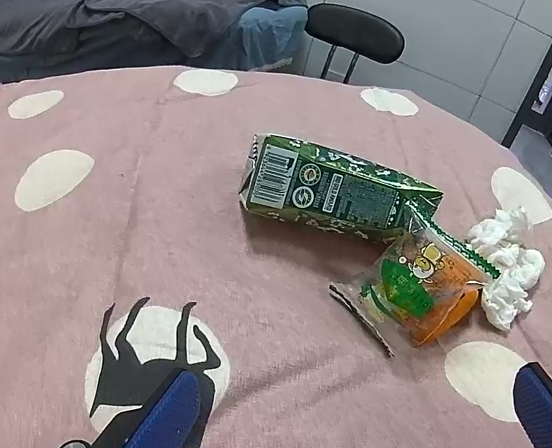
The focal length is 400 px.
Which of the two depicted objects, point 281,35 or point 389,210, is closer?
point 389,210

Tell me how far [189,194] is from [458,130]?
11.80 inches

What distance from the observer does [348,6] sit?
42.91 inches

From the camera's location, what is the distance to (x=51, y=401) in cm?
14.5

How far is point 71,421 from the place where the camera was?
0.452 ft

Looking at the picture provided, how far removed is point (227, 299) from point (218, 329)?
0.02 metres

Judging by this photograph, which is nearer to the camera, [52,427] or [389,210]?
[52,427]

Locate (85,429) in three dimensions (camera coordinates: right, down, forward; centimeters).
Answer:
(-8.4, 8.1, 13.6)

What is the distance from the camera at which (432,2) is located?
104.8cm

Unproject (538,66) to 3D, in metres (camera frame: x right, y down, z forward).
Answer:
(0.807, -0.539, 0.998)

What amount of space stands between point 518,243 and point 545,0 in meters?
1.13

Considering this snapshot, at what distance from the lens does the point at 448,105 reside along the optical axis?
1210 mm

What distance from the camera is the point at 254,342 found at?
0.18m

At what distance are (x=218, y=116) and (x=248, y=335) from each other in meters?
0.22

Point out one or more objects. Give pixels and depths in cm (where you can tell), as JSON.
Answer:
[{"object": "clear green snack wrapper", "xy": [408, 286]}, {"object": "flattened green drink carton", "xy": [337, 191], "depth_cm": 22.8}]

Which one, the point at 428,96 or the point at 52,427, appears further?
the point at 428,96

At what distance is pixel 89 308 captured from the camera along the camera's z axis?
189mm

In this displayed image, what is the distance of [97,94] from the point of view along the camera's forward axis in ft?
1.26
